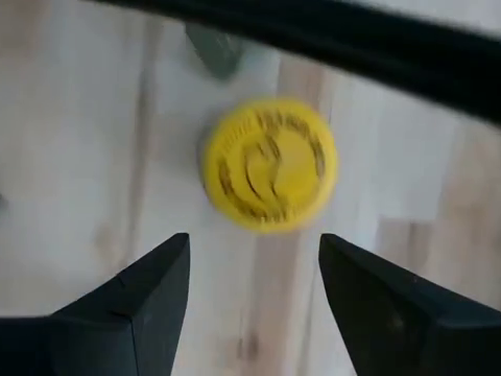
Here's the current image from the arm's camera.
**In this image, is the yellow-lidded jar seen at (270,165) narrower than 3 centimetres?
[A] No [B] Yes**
[A]

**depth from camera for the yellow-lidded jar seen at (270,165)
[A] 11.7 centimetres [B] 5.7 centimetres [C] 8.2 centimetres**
[A]

